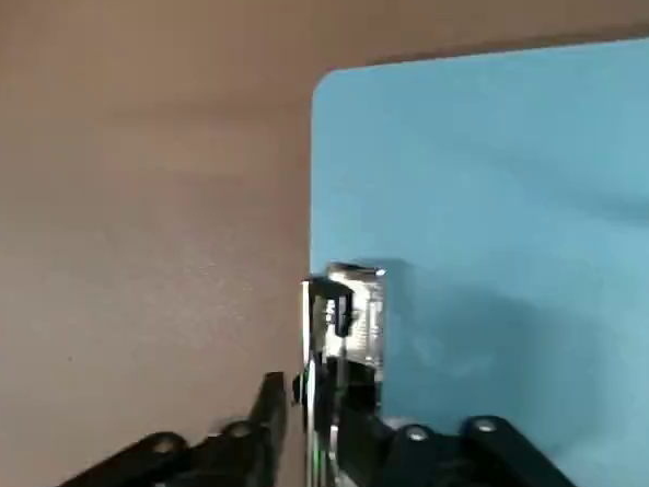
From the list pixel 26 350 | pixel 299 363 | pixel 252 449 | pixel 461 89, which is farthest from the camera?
pixel 26 350

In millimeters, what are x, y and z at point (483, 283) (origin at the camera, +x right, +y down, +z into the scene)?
(51, 13, 134)

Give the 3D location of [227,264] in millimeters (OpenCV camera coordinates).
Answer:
(-41, 9, 180)

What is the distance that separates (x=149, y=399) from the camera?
220mm

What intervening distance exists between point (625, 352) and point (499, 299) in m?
0.037

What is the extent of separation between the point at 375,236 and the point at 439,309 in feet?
0.106

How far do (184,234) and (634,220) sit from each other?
0.165 metres

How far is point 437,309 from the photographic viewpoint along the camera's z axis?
0.142m

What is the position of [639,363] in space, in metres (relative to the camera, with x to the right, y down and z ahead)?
(0.090, 0.034, 0.118)

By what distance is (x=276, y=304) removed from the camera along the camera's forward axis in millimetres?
173

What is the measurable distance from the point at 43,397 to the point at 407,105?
277 millimetres

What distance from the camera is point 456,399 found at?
0.143 m

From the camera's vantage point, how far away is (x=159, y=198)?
0.192 metres

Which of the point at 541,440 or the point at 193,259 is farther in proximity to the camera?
the point at 193,259

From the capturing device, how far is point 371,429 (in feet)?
0.351

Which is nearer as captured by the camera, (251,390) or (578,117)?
(578,117)

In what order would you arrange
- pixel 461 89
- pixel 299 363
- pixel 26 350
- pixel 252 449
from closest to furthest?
pixel 252 449 → pixel 461 89 → pixel 299 363 → pixel 26 350

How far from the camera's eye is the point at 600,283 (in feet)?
0.393

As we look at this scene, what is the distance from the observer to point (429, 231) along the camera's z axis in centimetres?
13.9

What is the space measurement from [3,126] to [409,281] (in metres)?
0.238

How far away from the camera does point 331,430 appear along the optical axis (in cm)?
13.7

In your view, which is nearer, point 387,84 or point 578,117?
point 578,117

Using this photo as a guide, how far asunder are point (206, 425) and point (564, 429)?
154 mm
